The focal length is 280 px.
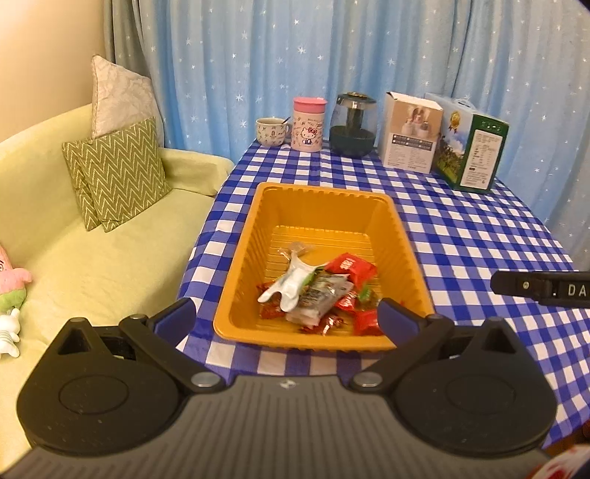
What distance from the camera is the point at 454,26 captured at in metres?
0.575

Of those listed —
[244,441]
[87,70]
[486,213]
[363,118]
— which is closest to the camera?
[244,441]

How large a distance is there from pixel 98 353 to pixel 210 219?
15.91 inches

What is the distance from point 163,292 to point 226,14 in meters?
1.025

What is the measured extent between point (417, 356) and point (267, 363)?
22.9 cm

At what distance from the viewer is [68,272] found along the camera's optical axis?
28.17 inches

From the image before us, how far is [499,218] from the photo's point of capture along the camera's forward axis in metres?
0.511

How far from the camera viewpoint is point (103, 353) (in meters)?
0.061

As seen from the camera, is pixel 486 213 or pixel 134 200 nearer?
pixel 486 213

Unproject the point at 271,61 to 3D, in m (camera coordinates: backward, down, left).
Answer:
(-0.861, -0.650, 0.080)

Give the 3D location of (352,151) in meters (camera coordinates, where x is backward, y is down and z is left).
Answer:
(-0.685, -0.227, -0.150)

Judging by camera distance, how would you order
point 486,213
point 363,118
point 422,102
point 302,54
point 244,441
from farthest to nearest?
point 302,54, point 363,118, point 422,102, point 486,213, point 244,441

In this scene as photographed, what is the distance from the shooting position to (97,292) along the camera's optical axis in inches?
26.82

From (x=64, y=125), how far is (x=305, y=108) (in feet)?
3.189

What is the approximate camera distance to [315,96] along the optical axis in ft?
2.929

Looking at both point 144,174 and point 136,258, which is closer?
point 136,258

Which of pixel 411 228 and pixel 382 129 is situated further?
pixel 382 129

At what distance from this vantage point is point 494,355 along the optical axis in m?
0.059

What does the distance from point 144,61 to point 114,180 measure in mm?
694

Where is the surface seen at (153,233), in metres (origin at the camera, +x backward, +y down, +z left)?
(-0.919, -0.021, 0.516)

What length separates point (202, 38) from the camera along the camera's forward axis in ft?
2.889

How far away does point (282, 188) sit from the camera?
419mm

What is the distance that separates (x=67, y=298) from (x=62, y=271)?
0.138 m
